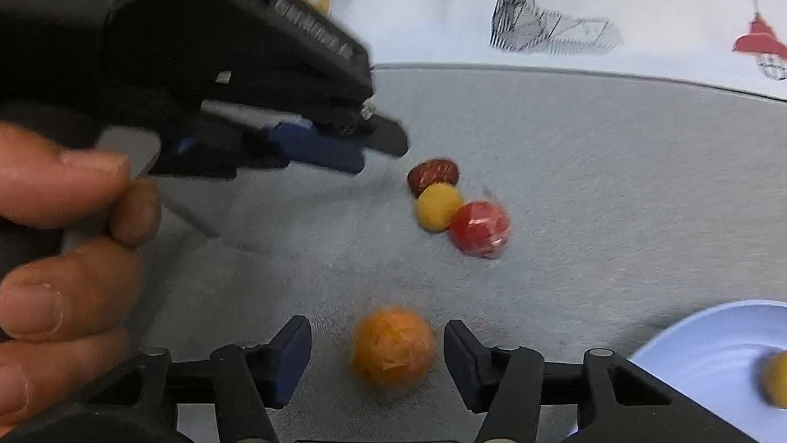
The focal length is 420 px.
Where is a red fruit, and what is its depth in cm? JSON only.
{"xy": [480, 226], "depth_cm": 21.4}
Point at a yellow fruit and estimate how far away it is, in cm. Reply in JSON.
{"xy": [439, 200], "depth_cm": 23.8}
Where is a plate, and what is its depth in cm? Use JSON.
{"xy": [711, 356], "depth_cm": 14.1}
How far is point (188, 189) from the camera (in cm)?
28.5
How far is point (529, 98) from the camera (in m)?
0.294
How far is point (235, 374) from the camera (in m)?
0.081
